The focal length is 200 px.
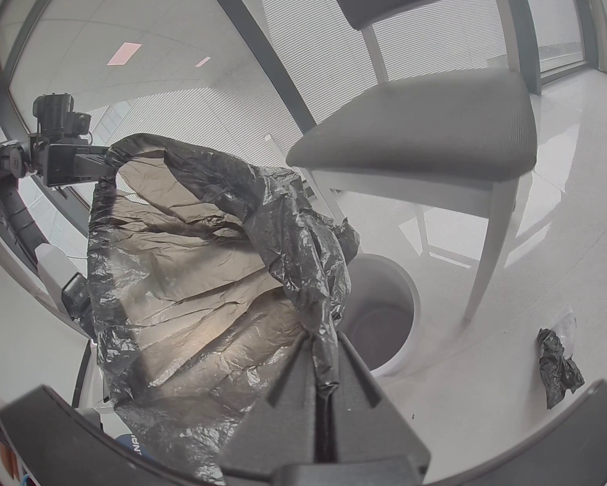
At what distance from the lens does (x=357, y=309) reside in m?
0.507

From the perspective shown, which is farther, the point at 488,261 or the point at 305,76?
the point at 305,76

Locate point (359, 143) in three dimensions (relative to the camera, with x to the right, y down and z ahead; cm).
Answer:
(6.6, -11.8, 22.0)

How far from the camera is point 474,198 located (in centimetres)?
15.8

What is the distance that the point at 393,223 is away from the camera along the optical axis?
679 millimetres

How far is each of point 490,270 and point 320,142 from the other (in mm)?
319

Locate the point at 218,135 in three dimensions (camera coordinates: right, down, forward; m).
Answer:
(-0.420, -0.508, 0.868)

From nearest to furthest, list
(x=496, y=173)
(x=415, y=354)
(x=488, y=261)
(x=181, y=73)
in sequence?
(x=496, y=173) → (x=488, y=261) → (x=415, y=354) → (x=181, y=73)

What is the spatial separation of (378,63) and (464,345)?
0.730m

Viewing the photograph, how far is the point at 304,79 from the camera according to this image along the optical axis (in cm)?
72.0

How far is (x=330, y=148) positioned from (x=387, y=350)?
45.4cm

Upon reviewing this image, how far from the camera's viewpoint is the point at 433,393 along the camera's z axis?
33.5 centimetres

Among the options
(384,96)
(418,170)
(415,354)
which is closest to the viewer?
(418,170)

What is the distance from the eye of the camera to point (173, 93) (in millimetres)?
696

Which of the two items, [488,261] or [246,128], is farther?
[246,128]

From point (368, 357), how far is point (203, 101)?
3.763 ft

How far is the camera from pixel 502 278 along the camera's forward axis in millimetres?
372

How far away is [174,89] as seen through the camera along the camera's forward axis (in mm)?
682

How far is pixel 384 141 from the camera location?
194 mm

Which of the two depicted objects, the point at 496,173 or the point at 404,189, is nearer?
the point at 496,173

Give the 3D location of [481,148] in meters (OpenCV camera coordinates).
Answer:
(0.144, -0.075, 0.118)

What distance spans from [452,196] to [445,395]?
43.2 cm

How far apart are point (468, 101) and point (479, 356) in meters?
0.493
